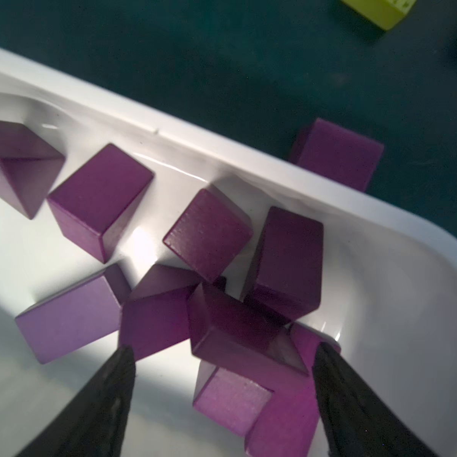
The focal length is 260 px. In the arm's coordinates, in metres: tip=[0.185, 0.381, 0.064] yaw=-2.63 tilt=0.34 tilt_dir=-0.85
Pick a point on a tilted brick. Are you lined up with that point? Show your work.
Tilted brick: at (248, 333)
Spot straight below the gripper: (219, 356)
Gap right in the picture ≈ 0.012 m
Gap up in the picture ≈ 0.005 m
Picture right, in the arm's axes = (cos(yaw), sin(yaw)) = (cos(-2.63), sin(-2.63)) = (-0.872, -0.490)
Picture up, in the arm's axes = (-sin(yaw), cos(yaw)) = (0.490, -0.872)
Move = gap right × picture right + gap up × picture up = 0.012 × (-0.872, -0.490) + 0.005 × (0.490, -0.872) = (-0.008, -0.010) m
Target = tip + move = (0.185, 0.381) + (-0.008, -0.010) = (0.177, 0.371) m
Length of the move = √((-0.008)² + (-0.010)²) = 0.013 m
Lined up (within 0.02 m)? 0.013 < 0.02, so yes
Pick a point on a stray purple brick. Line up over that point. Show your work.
Stray purple brick: at (338, 154)
Spot straight below the gripper: (219, 356)
Gap right in the picture ≈ 0.046 m
Gap up in the picture ≈ 0.073 m
Picture right, in the arm's axes = (cos(yaw), sin(yaw)) = (cos(-2.63), sin(-2.63)) = (-0.872, -0.490)
Picture up, in the arm's axes = (-sin(yaw), cos(yaw)) = (0.490, -0.872)
Move = gap right × picture right + gap up × picture up = 0.046 × (-0.872, -0.490) + 0.073 × (0.490, -0.872) = (-0.004, -0.086) m
Target = tip + move = (0.185, 0.381) + (-0.004, -0.086) = (0.181, 0.295) m
Length of the move = √((-0.004)² + (-0.086)²) = 0.086 m
Lined up already (within 0.02 m)? 0.086 ≥ 0.02, so no
